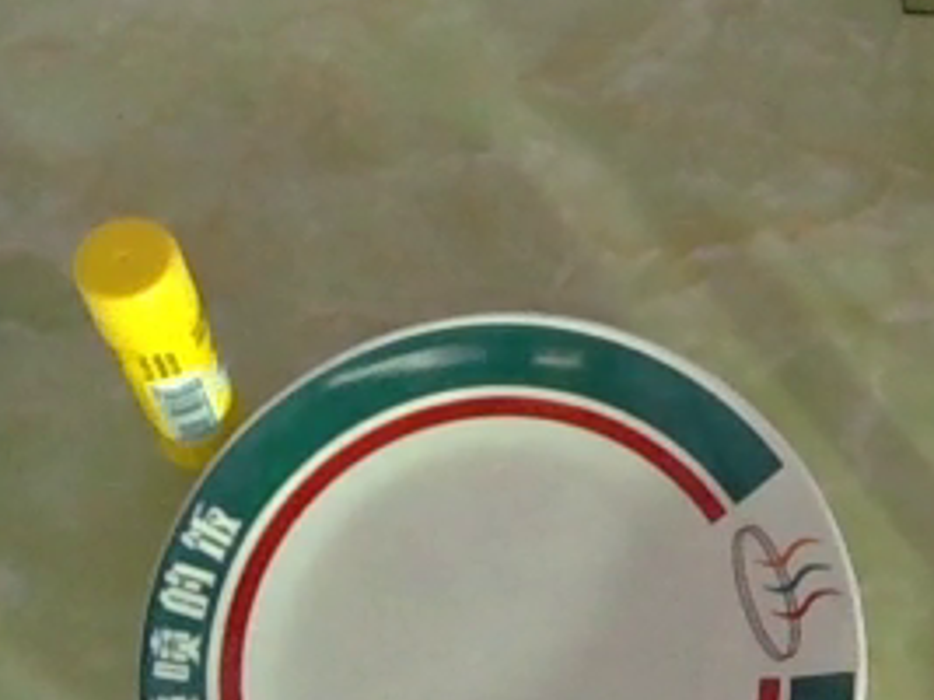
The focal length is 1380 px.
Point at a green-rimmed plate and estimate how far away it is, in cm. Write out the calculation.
Location: (501, 677)
Edge pixels: (141, 677), (865, 677)
Apparent size = 865 - 141 = 724 px
Real size ≈ 19.7 cm
Distance = focal length · real size / apparent size = 1380 · 19.7 / 724 = 37.5 cm
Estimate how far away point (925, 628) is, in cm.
41.4
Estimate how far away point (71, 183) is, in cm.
47.8
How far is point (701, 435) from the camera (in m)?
0.424
